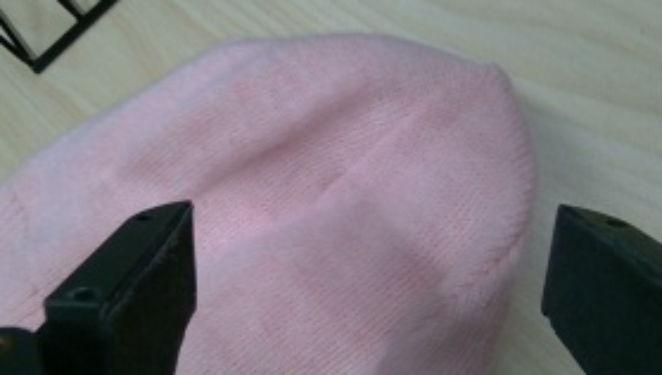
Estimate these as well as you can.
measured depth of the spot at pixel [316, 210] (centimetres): 16
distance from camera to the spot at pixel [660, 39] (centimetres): 18
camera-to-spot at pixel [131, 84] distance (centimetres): 23
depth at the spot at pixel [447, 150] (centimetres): 15
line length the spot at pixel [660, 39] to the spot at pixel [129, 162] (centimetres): 19
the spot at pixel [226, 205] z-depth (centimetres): 17
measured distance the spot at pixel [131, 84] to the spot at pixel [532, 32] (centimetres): 17
